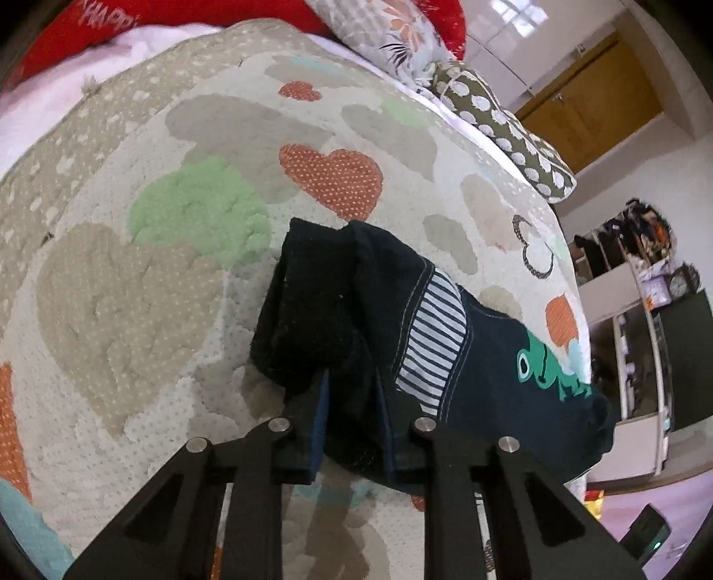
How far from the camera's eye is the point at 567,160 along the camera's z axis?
1.940 metres

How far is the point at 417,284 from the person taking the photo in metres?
0.156

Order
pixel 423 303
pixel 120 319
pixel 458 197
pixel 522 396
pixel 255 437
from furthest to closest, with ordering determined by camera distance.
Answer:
pixel 458 197 → pixel 522 396 → pixel 423 303 → pixel 120 319 → pixel 255 437

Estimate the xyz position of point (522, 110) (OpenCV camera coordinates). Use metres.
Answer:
(1.560, -1.750, 1.723)

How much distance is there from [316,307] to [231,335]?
51 millimetres

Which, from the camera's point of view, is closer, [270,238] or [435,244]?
[270,238]

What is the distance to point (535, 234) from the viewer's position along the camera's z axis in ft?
1.175

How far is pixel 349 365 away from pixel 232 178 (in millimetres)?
145

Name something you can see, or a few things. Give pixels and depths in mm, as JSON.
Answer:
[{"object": "pants", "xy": [490, 348], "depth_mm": 192}]

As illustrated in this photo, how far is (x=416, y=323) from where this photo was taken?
153mm

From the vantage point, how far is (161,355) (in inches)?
4.28

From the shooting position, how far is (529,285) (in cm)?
29.8

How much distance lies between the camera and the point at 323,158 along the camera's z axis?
0.207 meters

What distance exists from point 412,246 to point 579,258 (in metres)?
2.313

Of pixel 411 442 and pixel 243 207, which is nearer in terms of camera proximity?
pixel 411 442

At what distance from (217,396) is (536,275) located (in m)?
0.384

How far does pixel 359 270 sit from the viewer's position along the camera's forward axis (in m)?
0.133

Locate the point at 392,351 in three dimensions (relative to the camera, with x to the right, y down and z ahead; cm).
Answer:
(2.0, 2.7, 14.1)
